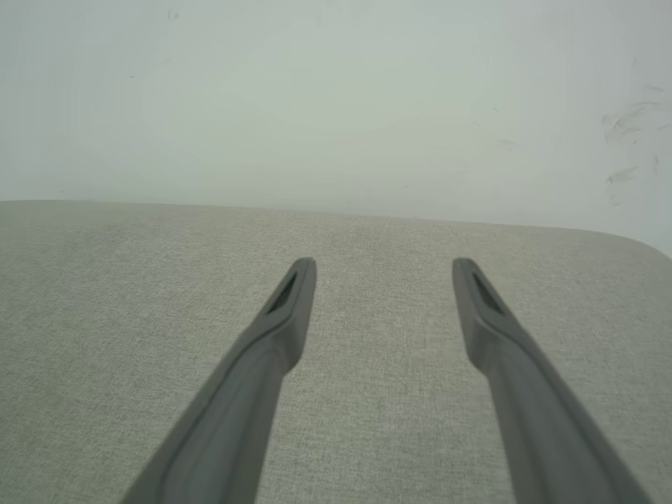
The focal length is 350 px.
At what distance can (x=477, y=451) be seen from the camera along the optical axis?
197 mm

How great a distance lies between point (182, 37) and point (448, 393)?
0.648 meters

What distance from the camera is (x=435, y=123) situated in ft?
1.814

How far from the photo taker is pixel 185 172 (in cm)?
70.4

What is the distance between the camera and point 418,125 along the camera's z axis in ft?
1.837

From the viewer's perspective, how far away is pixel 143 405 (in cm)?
23.9

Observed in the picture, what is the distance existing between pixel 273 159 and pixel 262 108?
0.089 metres

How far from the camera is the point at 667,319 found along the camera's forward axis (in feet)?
0.903

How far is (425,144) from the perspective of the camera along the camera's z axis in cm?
57.4

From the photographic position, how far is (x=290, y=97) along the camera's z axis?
1.911 feet

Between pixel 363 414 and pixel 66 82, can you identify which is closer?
pixel 363 414

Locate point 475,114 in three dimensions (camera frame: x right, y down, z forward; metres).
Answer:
(0.227, -0.227, 0.532)

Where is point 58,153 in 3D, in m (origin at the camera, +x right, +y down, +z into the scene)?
(-0.568, -0.203, 0.749)

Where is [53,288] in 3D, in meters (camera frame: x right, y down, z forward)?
(-0.268, 0.034, 0.350)

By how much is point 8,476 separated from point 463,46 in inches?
25.48

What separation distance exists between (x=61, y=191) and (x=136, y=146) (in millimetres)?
248

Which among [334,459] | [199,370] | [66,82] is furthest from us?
[66,82]

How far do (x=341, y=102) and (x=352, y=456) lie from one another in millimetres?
522

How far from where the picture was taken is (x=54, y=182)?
0.791 m

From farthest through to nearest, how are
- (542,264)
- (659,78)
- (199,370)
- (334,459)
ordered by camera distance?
(659,78), (542,264), (199,370), (334,459)

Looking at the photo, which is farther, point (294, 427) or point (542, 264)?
point (542, 264)

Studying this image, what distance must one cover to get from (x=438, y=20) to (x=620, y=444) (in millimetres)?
546

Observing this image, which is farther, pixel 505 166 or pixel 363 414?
pixel 505 166
